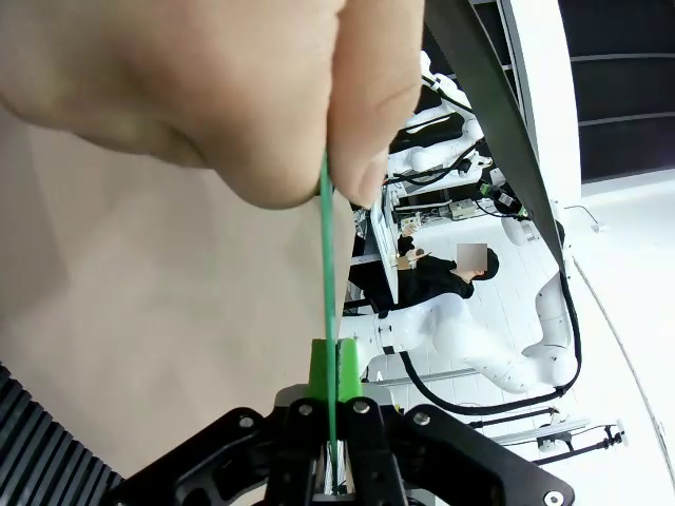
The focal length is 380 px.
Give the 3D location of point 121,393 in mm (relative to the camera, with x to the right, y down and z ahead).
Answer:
(-140, 88, 211)

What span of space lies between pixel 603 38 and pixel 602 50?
13.9 cm

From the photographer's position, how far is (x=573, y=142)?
146.25 inches

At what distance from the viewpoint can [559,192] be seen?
163.46 inches

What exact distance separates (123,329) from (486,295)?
402.7 centimetres

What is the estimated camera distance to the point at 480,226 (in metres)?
4.679

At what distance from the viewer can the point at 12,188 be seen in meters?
0.156

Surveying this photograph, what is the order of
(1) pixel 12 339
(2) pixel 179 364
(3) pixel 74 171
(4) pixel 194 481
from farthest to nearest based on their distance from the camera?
1. (2) pixel 179 364
2. (3) pixel 74 171
3. (1) pixel 12 339
4. (4) pixel 194 481

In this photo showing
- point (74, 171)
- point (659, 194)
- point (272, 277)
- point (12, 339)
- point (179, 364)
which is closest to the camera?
point (12, 339)

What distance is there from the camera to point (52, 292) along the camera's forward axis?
0.177m

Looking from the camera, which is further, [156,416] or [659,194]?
[659,194]

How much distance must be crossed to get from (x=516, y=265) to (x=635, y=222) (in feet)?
5.167

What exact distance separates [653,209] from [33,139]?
5134 mm

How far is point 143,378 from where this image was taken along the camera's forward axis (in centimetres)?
23.3

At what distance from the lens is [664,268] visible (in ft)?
9.382

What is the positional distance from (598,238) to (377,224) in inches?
117.41

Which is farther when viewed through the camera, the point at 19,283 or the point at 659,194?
the point at 659,194

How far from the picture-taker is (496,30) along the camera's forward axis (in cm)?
335.7

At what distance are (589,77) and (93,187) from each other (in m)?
4.610

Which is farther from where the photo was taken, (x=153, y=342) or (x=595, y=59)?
(x=595, y=59)

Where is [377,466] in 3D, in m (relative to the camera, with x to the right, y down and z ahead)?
(0.009, 0.050, 0.082)

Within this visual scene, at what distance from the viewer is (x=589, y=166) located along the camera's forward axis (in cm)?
384.2

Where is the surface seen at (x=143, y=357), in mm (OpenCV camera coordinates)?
(-136, 70, 239)
